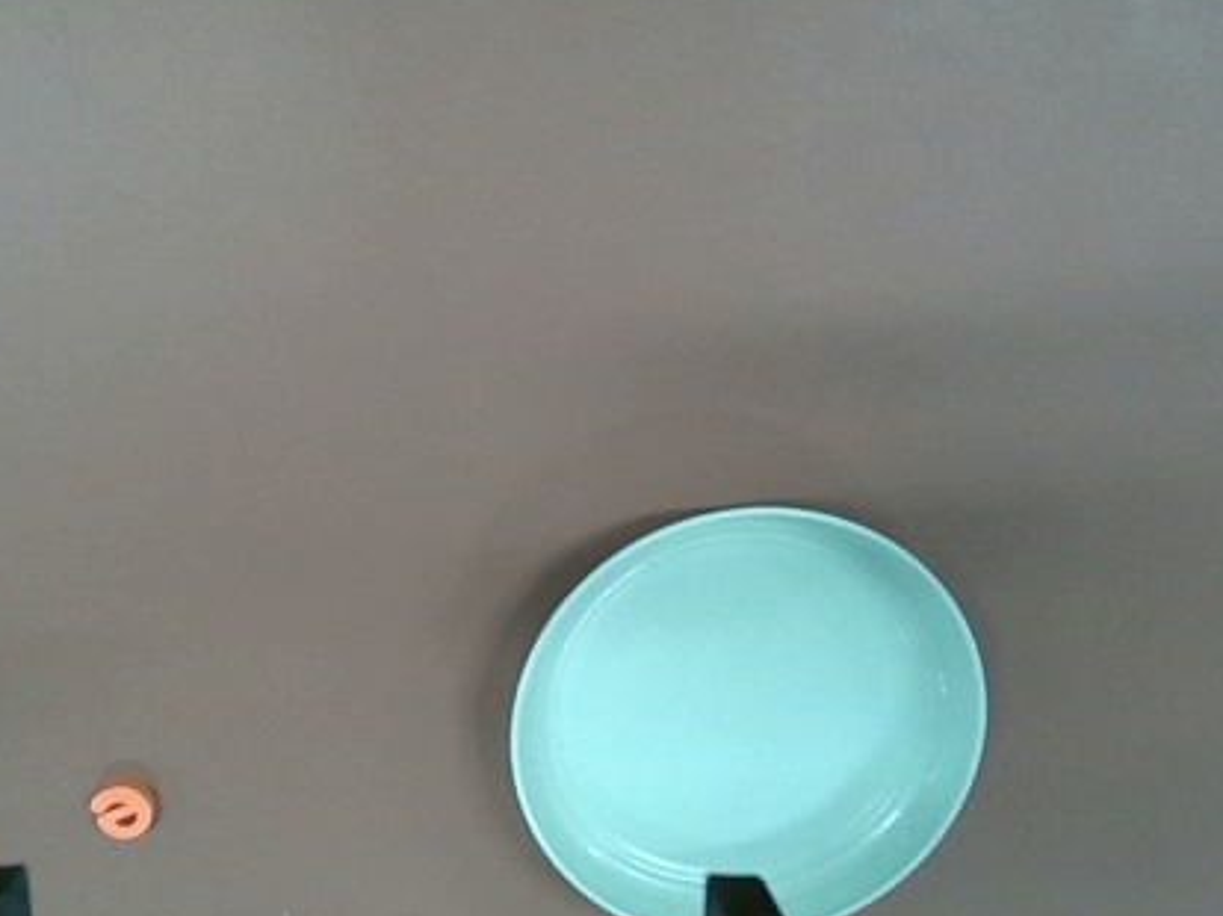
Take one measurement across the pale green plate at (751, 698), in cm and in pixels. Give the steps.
Actual size ≈ 19.6 cm
Edge pixels: (513, 740), (984, 702)
Apparent size = √((984 − 513)² + (740 − 702)²) = 473 px
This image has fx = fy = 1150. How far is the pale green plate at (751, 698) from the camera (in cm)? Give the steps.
Depth = focal length × actual size ÷ apparent size = 1150 × 19.6 ÷ 473 = 47.7 cm
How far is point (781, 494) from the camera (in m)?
0.472
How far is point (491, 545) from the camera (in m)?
0.475
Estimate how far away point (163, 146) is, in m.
0.432
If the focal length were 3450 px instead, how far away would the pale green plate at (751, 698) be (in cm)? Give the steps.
Depth = focal length × actual size ÷ apparent size = 3450 × 19.6 ÷ 473 = 143.0 cm
